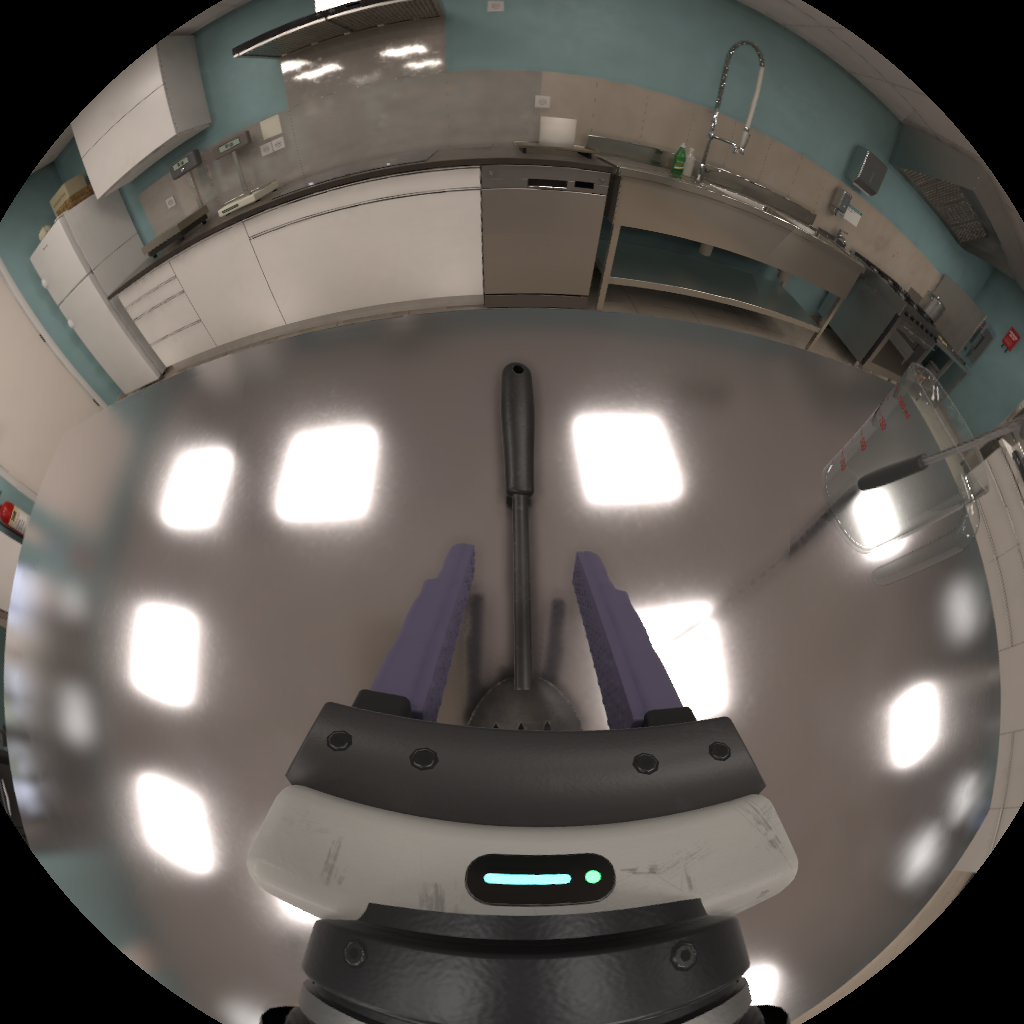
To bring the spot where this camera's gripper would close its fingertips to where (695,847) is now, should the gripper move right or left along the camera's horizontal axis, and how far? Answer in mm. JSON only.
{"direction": "right", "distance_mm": 20}

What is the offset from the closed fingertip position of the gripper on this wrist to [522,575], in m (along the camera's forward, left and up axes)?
(0.027, 0.000, -0.010)

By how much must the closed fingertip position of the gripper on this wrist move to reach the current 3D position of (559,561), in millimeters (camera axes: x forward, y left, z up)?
(45, -23, -5)

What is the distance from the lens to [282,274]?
4.344 feet

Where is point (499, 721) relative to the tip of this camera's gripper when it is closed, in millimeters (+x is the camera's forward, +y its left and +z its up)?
(-2, 12, -85)

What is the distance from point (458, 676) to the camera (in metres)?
0.180

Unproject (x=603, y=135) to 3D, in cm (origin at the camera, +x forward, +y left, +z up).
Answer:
(114.9, -52.3, 215.3)

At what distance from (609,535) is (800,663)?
0.177 metres

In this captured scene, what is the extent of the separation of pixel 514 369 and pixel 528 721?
248 mm

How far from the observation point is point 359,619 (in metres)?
0.191

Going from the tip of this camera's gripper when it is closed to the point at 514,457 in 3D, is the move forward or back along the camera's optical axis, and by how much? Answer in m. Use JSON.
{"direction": "forward", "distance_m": 0.058}

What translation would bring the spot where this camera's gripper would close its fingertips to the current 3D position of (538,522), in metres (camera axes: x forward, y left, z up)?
(0.056, -0.011, 0.018)

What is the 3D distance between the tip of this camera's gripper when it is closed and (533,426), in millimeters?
112

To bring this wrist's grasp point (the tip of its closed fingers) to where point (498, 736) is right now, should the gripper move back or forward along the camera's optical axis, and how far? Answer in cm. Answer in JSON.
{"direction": "back", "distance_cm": 11.3}

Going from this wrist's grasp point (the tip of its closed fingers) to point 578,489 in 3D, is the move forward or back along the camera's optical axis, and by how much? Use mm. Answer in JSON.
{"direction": "forward", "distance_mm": 67}

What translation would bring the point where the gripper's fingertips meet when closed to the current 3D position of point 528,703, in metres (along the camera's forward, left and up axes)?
(0.004, -0.003, -0.078)

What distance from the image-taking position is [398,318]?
0.320 meters

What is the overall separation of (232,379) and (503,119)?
7.103 ft

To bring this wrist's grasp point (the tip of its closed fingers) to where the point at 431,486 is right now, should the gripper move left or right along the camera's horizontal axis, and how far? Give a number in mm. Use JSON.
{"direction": "left", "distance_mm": 60}

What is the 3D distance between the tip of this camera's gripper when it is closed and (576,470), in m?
0.098
